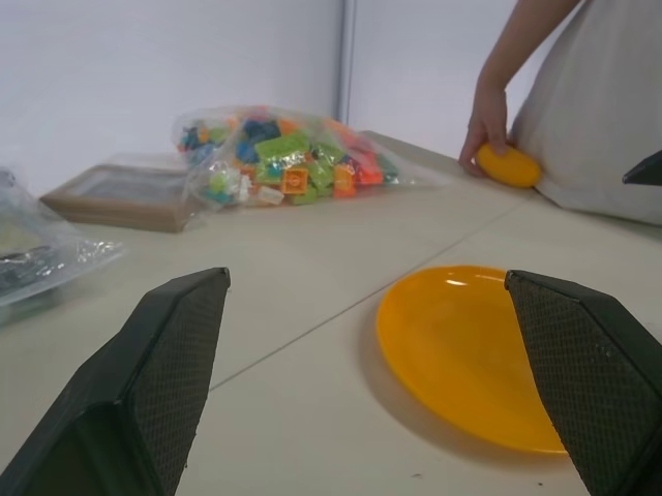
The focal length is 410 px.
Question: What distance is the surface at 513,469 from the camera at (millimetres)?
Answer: The depth is 233 millimetres.

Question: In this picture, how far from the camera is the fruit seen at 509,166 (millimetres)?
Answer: Close to 662 millimetres.

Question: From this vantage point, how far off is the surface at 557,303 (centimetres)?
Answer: 7.8 centimetres, roughly.

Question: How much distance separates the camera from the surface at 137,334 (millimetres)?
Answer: Around 67 millimetres.

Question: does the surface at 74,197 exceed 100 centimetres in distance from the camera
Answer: No.

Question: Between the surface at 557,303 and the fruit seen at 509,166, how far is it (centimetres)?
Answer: approx 65.0 centimetres

